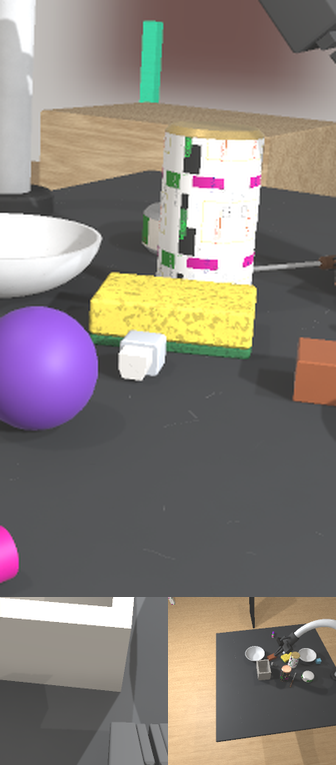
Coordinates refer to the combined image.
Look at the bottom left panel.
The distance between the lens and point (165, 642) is 26 cm.
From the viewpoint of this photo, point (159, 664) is 25 cm away.
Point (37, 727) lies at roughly 25 cm from the camera.
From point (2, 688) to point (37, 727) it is 3 cm.
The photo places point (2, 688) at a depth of 25 cm.
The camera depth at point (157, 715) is 25 cm.
